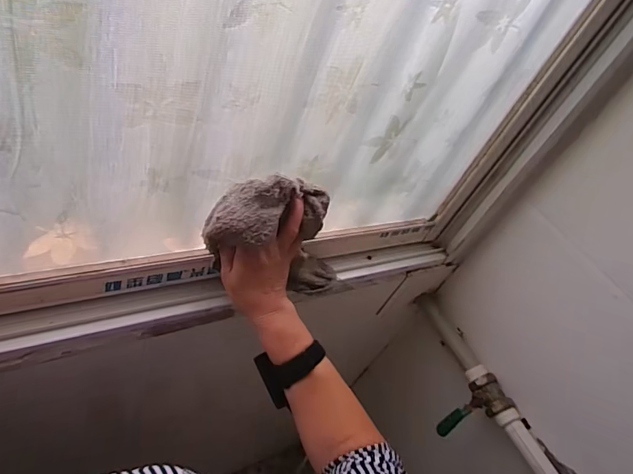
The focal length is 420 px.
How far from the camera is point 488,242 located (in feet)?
2.63

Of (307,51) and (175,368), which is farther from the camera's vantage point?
(175,368)

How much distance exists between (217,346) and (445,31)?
48.05 inches

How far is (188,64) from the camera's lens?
34.2 cm

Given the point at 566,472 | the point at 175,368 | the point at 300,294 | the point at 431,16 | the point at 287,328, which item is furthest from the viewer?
the point at 175,368

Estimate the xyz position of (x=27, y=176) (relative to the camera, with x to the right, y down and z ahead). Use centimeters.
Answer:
(-24.5, -5.1, 34.0)

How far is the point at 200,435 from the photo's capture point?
4.462 feet

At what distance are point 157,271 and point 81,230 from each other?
0.11 meters

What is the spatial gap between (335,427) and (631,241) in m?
0.51

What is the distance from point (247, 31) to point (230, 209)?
178 millimetres

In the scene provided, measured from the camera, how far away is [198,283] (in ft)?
1.84

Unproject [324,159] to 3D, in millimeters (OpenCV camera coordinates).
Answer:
(8, -92, 511)

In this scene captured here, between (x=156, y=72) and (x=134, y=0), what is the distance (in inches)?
2.20

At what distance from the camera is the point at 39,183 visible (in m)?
0.35

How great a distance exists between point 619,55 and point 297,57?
1.431 ft

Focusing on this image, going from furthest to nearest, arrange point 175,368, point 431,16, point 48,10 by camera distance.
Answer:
1. point 175,368
2. point 431,16
3. point 48,10

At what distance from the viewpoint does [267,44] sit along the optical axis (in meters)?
0.36

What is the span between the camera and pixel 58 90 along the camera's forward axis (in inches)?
12.03

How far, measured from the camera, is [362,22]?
15.65 inches

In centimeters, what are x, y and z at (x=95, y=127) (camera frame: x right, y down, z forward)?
(-18.5, -9.1, 34.0)

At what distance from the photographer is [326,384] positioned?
1.567ft

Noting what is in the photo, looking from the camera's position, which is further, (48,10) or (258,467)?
(258,467)

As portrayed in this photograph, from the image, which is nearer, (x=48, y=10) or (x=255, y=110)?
(x=48, y=10)
